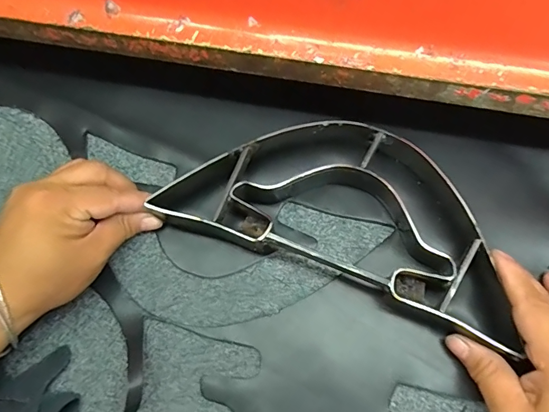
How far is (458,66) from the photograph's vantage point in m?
0.28

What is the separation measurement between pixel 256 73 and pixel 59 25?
15.1 cm

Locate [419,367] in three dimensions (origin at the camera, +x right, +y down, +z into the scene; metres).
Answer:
(0.099, 0.110, 0.283)

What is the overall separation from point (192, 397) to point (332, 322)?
107 millimetres

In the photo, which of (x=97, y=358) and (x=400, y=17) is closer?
(x=400, y=17)

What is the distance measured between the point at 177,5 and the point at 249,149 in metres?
0.11

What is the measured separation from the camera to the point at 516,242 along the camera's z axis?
1.001ft

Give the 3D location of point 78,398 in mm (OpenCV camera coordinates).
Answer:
(-130, 128, 287)

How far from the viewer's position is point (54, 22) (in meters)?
0.33

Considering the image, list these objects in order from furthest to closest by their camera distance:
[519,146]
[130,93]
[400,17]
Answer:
[130,93] > [519,146] > [400,17]

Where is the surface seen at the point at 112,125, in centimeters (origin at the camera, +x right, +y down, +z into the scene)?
(-14.0, -7.0, 37.5)

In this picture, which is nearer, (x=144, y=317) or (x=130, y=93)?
(x=144, y=317)

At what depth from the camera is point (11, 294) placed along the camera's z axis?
0.26 meters

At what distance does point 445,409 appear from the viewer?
272mm

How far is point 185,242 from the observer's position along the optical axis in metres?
0.33

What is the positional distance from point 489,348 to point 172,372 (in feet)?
0.69

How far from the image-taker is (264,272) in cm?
31.4

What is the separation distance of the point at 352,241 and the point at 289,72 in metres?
0.13

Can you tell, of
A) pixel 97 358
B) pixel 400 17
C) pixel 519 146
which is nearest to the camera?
pixel 400 17

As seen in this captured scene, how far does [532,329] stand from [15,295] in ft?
1.01

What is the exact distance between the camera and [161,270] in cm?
32.1

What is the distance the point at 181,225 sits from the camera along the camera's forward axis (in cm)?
32.8

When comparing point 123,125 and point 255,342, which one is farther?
point 123,125
